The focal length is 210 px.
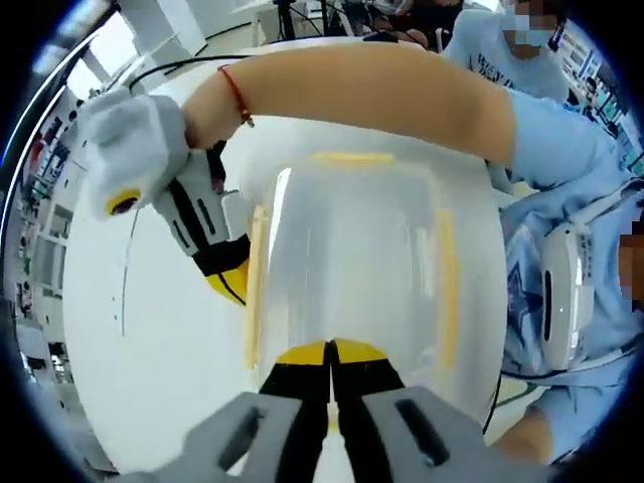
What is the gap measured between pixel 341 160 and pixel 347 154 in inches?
0.47

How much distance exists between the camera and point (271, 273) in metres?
0.213

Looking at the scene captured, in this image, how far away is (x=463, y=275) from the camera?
0.193 meters

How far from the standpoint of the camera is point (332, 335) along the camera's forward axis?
0.192 metres

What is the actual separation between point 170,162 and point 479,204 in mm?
303

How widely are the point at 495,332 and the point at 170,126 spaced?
34.4 cm

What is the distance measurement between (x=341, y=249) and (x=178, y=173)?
0.530ft

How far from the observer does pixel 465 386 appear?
0.519ft

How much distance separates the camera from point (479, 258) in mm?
196

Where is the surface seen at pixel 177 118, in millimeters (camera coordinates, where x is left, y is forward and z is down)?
(90, 88, -74)

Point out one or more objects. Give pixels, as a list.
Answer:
- clear storage box [347,262]
- white table [151,332]

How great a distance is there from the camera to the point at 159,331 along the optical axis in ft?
0.673

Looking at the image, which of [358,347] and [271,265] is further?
[271,265]

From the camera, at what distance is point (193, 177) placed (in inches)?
4.44

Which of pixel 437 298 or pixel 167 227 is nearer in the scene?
pixel 437 298

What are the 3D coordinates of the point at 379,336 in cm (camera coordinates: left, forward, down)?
(-5.1, 18.7, 9.3)

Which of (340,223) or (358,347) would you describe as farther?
(340,223)

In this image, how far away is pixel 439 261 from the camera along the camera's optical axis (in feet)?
0.657
